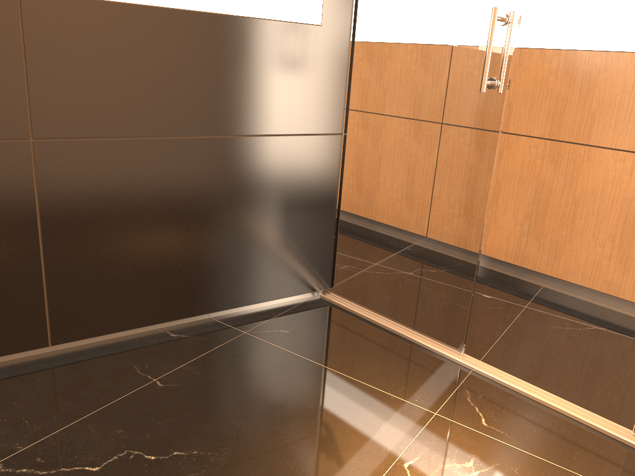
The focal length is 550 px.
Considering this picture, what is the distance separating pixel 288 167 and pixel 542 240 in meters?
1.75

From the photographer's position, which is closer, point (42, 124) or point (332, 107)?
point (42, 124)

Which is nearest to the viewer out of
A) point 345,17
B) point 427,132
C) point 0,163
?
point 0,163

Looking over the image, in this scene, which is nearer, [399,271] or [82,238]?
[82,238]

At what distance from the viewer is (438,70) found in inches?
94.9

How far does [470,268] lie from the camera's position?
8.09ft

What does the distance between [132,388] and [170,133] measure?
1.07m

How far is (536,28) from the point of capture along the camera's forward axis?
327cm

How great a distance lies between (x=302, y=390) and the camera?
89.0 inches

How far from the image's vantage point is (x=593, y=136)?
314 cm

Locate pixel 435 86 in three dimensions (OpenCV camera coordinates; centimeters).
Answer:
(52, -67, 244)

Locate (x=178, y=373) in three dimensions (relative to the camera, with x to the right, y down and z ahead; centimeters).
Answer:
(-58, 57, 231)

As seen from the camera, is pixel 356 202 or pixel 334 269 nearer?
pixel 356 202

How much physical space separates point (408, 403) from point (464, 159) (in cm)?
106

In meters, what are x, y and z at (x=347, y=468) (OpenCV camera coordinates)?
(0.10, 0.77, 1.84)

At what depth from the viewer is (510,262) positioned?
3.63 metres

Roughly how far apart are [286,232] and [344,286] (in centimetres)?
47

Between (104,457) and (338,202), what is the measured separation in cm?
169

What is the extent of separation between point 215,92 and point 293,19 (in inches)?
20.2

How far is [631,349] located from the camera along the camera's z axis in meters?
2.81

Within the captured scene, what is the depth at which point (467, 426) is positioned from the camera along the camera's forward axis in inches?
83.0

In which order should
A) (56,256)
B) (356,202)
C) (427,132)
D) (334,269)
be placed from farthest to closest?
(334,269) > (356,202) > (427,132) > (56,256)

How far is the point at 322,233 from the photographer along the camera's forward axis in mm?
3002
